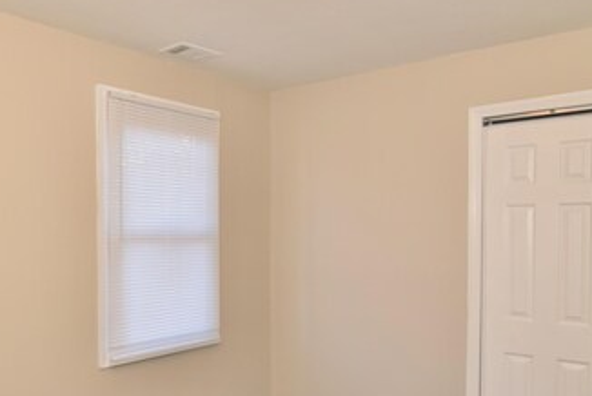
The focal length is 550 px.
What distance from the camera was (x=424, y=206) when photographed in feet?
11.5

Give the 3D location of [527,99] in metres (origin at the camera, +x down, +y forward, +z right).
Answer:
(-0.51, 3.24, 1.20)

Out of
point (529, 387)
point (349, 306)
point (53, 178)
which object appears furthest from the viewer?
point (349, 306)

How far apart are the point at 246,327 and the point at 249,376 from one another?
0.36 m

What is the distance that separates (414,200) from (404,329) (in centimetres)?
80

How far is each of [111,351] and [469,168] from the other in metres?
2.24

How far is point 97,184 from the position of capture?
278cm

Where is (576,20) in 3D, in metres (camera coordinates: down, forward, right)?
(-0.83, 3.00, 1.31)

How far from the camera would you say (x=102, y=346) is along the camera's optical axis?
272 cm

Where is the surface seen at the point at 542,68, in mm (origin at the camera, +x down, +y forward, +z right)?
(-664, 3222, 1255)

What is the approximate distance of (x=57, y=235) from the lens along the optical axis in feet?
8.54

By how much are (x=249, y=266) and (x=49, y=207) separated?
1.64 metres

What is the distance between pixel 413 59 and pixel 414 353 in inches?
69.5

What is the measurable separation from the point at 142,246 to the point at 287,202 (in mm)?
1341

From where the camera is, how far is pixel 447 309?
11.1 ft

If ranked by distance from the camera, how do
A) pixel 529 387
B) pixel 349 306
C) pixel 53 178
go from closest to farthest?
pixel 53 178
pixel 529 387
pixel 349 306

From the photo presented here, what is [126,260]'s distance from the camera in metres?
2.87

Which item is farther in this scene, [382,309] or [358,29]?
[382,309]

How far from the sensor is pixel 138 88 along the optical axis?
3.10 m

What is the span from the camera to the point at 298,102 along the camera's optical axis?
4.01 m

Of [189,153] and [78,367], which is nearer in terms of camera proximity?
[78,367]

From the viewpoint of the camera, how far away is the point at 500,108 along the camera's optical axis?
3292mm

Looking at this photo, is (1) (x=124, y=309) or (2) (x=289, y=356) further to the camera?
(2) (x=289, y=356)
